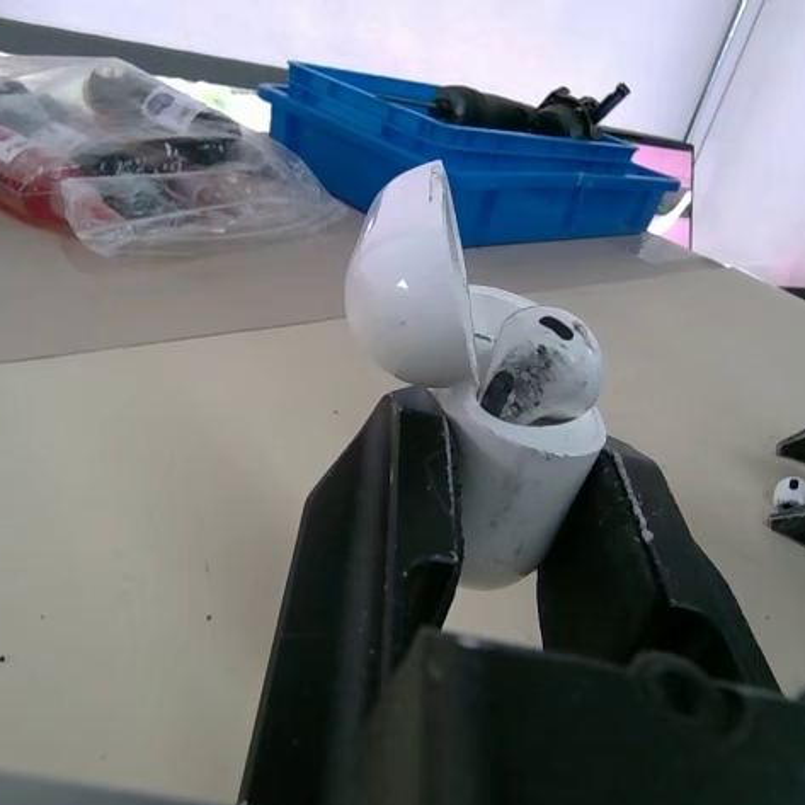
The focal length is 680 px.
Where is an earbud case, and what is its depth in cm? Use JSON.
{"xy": [489, 433], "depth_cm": 7.1}
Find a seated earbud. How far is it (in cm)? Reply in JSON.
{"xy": [547, 361], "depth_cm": 7.5}
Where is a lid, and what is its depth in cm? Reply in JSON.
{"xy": [402, 271], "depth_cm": 6.5}
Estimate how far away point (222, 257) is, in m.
0.384
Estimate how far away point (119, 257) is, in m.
0.350
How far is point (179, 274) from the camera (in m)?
0.350
